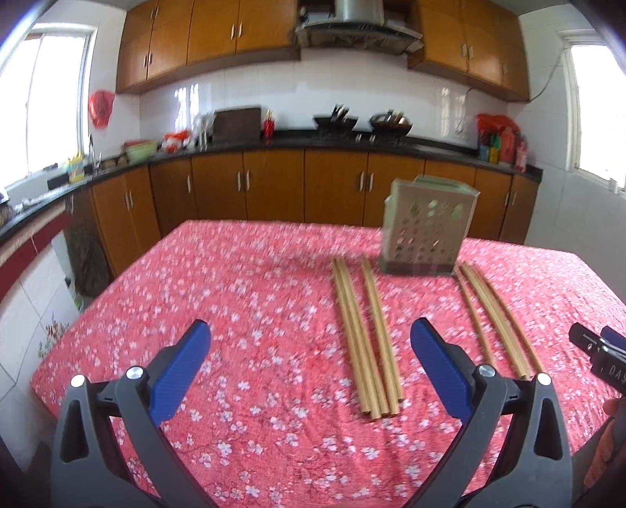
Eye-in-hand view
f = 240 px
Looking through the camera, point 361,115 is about 1.69 m away.
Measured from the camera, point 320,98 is 1.64 m away.
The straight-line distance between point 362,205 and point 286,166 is 0.54 m.
